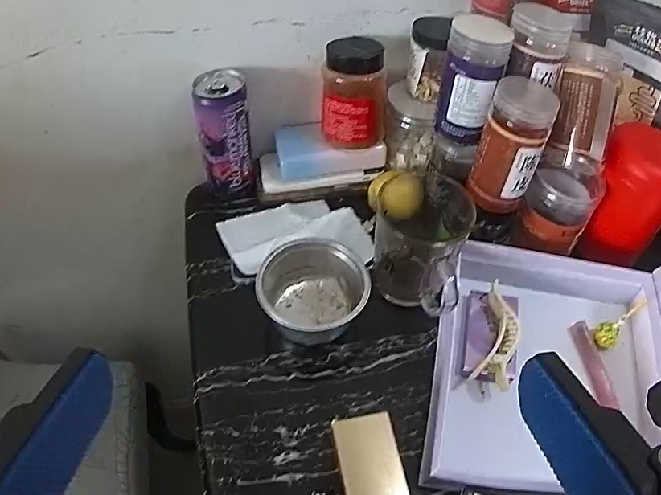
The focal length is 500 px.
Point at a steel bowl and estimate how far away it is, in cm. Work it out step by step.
Location: (314, 292)
Opposite edges: (276, 248), (350, 321)
Size in the image = √((350 − 276)² + (321 − 248)²) = 104 px
Physical size ≈ 9.7 cm
Depth = focal length × physical size / size in the image = 500 × 9.7 / 104 = 46.6 cm
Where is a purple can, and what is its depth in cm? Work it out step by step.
Location: (223, 132)
Opposite edges: (199, 137), (250, 132)
Size in the image = √((250 − 199)² + (137 − 132)²) = 51 px
Physical size ≈ 5.3 cm
Depth = focal length × physical size / size in the image = 500 × 5.3 / 51 = 52.0 cm
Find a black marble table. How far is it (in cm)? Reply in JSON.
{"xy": [265, 389], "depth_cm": 40.7}
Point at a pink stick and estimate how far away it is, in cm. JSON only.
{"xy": [595, 365], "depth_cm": 39.9}
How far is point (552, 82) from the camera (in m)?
0.409
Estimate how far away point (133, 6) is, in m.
0.428
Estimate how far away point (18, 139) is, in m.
0.498
